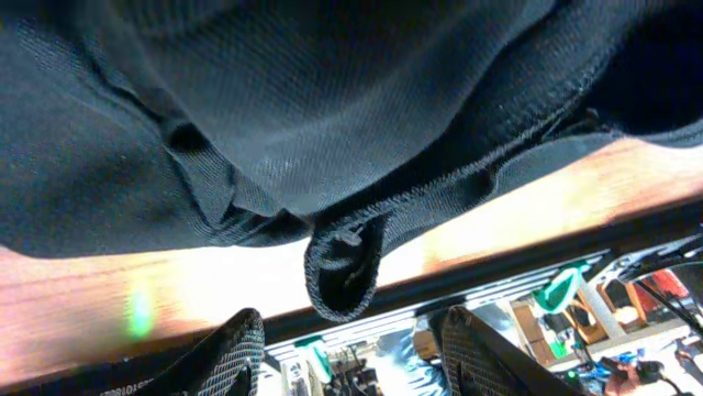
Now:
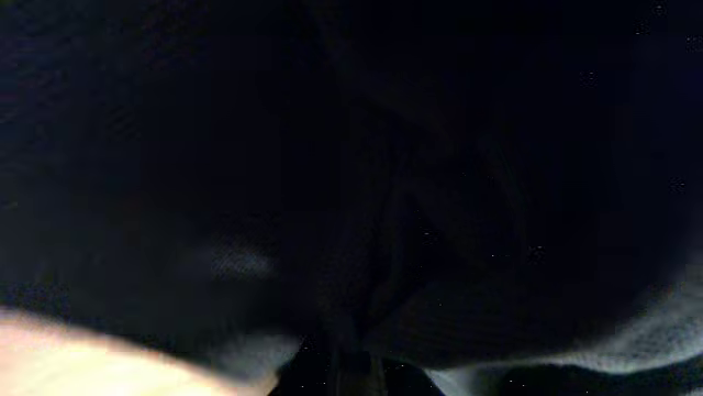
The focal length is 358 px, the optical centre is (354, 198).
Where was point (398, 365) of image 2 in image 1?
on the gripper
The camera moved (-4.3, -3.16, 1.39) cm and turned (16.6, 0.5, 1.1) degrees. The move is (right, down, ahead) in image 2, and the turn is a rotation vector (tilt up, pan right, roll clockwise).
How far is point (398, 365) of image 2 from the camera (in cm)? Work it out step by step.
Same point in image 1: it moves with the camera, so can't triangulate
Depth by eye ≈ 6.4 cm
